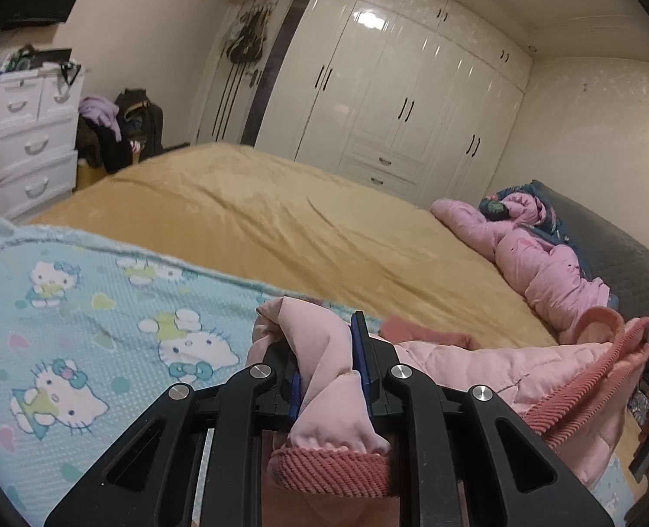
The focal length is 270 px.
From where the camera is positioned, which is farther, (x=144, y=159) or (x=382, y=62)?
(x=382, y=62)

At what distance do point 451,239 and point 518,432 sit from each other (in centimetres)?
131.7

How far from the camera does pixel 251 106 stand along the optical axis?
7.030 feet

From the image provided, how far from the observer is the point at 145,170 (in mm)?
631

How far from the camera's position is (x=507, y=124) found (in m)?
2.032

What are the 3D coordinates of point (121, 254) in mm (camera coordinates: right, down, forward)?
(-324, -12, 334)

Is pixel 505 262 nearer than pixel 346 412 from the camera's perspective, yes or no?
No

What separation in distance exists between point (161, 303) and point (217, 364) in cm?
11.8

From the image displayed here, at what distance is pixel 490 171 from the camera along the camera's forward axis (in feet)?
7.596

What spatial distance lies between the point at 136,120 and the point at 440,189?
8.950 ft

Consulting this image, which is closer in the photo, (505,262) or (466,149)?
(505,262)

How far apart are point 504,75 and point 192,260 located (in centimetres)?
313.9

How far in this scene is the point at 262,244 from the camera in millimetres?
533

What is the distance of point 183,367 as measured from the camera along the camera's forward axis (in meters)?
0.251

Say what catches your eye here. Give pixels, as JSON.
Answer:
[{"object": "blue blanket", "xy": [83, 323]}, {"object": "white drawer chest", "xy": [31, 137]}, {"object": "pink jacket", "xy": [494, 371]}]

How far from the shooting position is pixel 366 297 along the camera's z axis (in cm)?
49.9

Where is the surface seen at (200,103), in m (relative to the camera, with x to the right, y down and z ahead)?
(-1.426, -1.811, 2.391)

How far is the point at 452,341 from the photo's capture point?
424mm
